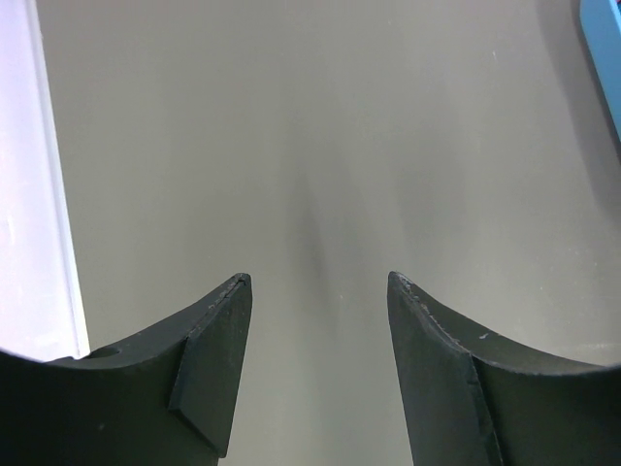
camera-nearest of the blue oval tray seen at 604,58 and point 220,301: point 220,301
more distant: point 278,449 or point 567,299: point 278,449
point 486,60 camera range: 255 mm
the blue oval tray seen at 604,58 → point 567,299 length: 147 mm
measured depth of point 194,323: 94 mm
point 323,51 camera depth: 286 mm
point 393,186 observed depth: 273 mm
